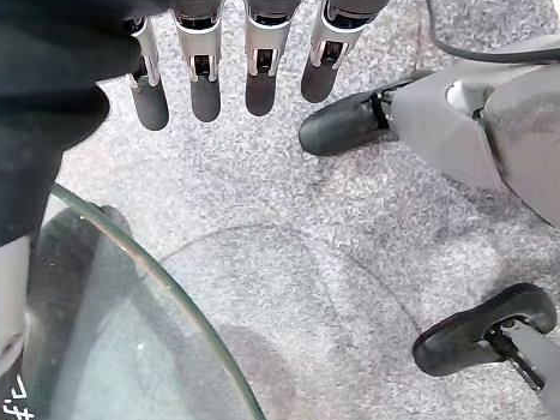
> Tell which is farther away: the point at 29,295 or the point at 529,165.
Measured from the camera, the farther of the point at 29,295 and the point at 529,165 is the point at 29,295.
> If I drew a straight line from the point at 374,208 to the point at 170,72, how long would it be (cm)? A rough figure will do.
Measured in 3D, the distance from the point at 374,208 to the point at 170,72 is 37 cm.
> Please determine how far apart the point at 331,300 and the point at 529,165 are. Give it in cm. A rough figure will do.
The point at 331,300 and the point at 529,165 are 47 cm apart.
> Give me the range from the camera to the point at 366,156. Give it in cm. A rough figure will do.
Along the camera's viewing axis, the point at 366,156 is 57 cm out.
